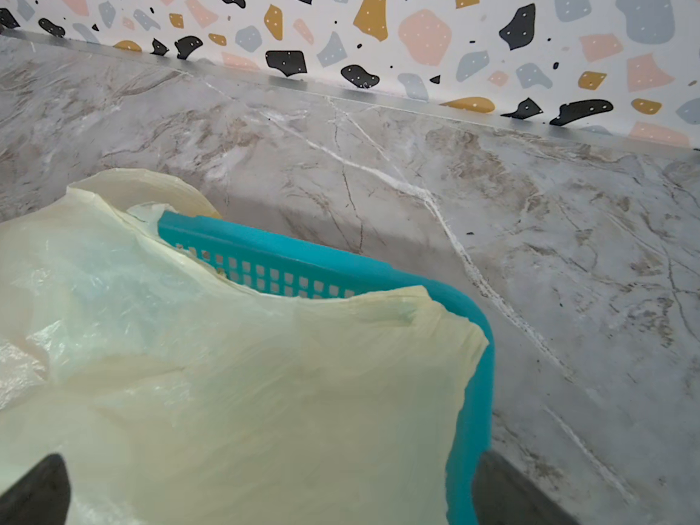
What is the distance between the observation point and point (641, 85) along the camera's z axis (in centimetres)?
47.0

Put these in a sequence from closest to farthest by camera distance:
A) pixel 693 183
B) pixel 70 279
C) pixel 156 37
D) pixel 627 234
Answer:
pixel 70 279, pixel 627 234, pixel 693 183, pixel 156 37

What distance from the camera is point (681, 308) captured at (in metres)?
0.392

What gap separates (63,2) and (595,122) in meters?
0.721

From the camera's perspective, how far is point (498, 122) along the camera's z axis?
1.650 feet

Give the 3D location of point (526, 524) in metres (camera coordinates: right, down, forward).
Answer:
(0.031, 0.045, 0.085)

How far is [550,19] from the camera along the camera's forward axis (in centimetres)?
43.5

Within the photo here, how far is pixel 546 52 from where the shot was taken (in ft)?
1.511

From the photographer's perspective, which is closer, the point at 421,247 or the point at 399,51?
the point at 421,247

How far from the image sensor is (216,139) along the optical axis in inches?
17.84

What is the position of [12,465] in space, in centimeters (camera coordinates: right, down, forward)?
(-16.8, 9.6, 17.9)

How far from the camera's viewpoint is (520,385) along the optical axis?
0.346 meters

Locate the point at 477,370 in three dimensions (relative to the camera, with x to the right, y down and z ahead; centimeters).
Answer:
(6.5, 5.3, 23.7)

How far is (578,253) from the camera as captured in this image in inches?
16.19

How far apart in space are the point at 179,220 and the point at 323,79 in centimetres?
34.6

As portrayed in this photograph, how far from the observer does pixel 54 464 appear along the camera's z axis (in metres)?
0.080

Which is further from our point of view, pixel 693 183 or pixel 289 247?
pixel 693 183

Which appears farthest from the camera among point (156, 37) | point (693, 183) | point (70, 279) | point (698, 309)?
point (156, 37)

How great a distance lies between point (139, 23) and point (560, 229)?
581 millimetres

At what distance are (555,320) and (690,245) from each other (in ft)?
0.494

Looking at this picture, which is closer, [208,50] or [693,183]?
[693,183]

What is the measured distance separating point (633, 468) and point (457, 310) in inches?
7.11

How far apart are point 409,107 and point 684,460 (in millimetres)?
381
